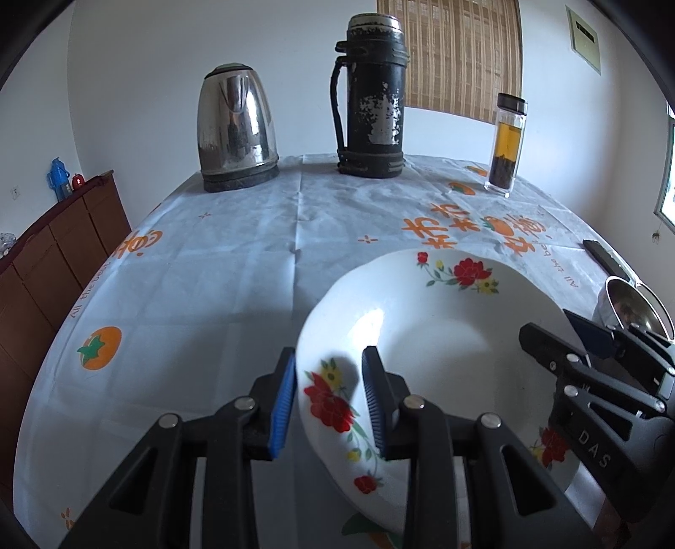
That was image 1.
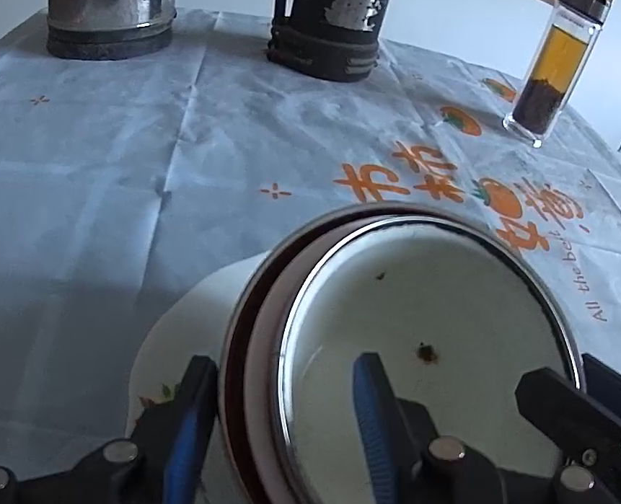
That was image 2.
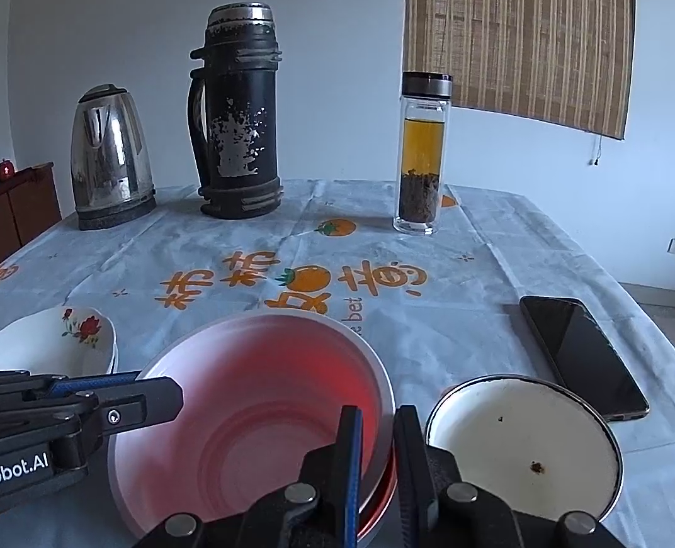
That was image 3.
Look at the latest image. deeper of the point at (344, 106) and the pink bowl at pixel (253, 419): The point at (344, 106).
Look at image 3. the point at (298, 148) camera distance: 1792 millimeters.
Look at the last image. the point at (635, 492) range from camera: 160 millimeters.
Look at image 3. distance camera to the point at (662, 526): 132 millimeters.
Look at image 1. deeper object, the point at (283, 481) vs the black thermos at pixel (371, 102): The black thermos at pixel (371, 102).
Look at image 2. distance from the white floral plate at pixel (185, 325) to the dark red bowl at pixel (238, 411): 79 millimeters.
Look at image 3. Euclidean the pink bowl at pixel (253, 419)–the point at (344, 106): 1726 millimeters.
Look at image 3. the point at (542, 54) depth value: 1439 millimeters.
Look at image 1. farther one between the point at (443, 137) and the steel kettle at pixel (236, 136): The point at (443, 137).
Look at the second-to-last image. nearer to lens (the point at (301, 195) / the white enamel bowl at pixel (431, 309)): The white enamel bowl at pixel (431, 309).
